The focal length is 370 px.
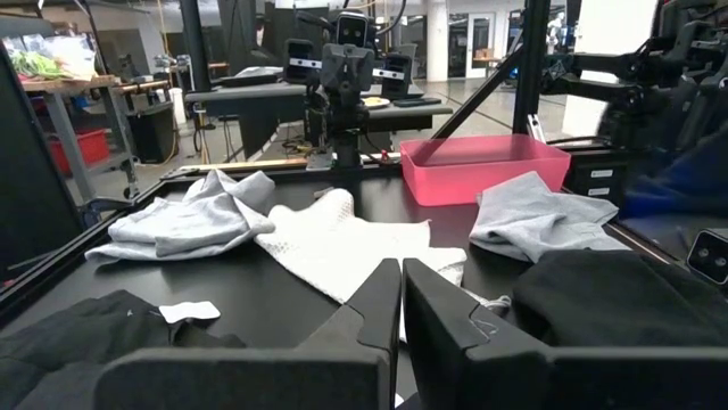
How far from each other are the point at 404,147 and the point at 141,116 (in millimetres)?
4219

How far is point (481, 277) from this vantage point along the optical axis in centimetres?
40.3

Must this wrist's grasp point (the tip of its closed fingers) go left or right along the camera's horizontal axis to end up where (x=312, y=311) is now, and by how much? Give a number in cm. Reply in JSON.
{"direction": "left", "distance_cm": 6.5}

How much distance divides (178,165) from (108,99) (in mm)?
1093

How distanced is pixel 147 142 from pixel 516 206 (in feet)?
14.857

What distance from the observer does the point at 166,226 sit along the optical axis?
0.522 meters

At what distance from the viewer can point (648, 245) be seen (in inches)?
17.59

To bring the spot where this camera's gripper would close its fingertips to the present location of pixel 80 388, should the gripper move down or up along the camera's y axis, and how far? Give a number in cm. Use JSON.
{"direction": "down", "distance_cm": 10.3}

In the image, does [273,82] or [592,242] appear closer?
[592,242]

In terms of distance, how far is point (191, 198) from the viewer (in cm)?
61.2

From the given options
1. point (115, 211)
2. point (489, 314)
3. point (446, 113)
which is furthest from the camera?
point (446, 113)

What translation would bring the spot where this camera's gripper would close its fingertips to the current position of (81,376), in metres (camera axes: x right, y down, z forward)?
(-0.215, 0.101, 0.152)

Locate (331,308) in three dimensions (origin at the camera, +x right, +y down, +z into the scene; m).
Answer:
(-0.036, 0.100, 0.369)

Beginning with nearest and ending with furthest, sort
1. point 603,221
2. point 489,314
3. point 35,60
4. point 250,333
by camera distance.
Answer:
point 489,314 < point 250,333 < point 603,221 < point 35,60

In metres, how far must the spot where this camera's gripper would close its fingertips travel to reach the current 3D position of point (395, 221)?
0.439

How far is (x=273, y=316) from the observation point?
36.2 cm

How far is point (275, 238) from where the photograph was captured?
469 mm

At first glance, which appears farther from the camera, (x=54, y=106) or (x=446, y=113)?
(x=54, y=106)

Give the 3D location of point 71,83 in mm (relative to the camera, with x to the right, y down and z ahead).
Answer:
(-1977, -832, 2432)

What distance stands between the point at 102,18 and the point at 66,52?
2.382 meters

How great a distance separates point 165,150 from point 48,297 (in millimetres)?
4362

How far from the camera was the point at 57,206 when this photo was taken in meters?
1.558

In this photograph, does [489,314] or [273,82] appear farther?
[273,82]

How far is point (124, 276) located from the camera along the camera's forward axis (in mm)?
442

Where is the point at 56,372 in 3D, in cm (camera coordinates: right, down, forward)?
(-23.1, 12.2, 27.1)

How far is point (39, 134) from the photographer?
1.495 metres

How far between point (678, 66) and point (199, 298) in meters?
0.918
